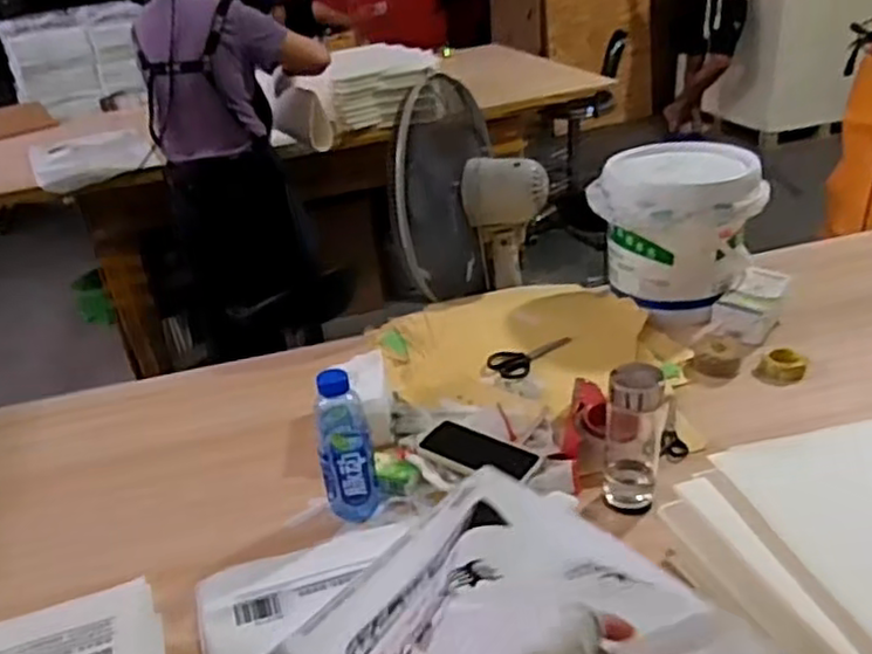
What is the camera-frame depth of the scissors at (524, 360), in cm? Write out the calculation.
Edge pixels: (485, 363), (569, 343)
True size parallel to the image plane: about 13.7 cm
Size in the image = sqrt((569 - 485)^2 + (363 - 343)^2) = 86 px
Focal length: about 780 px
Depth = focal length * true size / size in the image = 780 * 13.7 / 86 = 124.3 cm
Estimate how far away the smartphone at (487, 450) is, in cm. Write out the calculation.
Edge pixels: (423, 436), (530, 476)
True size parallel to the image plane: about 15.5 cm
Size in the image = sqrt((530 - 423)^2 + (476 - 436)^2) = 114 px
Depth = focal length * true size / size in the image = 780 * 15.5 / 114 = 106.1 cm
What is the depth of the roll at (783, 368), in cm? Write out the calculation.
Edge pixels: (755, 368), (807, 368)
True size parallel to the image plane: about 8.1 cm
Size in the image = 807 - 755 = 52 px
Depth = focal length * true size / size in the image = 780 * 8.1 / 52 = 121.5 cm
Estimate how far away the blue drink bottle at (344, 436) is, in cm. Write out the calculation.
Edge pixels: (330, 367), (358, 523)
True size parallel to the image plane: about 19.9 cm
Size in the image = sqrt((358 - 330)^2 + (523 - 367)^2) = 158 px
Depth = focal length * true size / size in the image = 780 * 19.9 / 158 = 98.2 cm
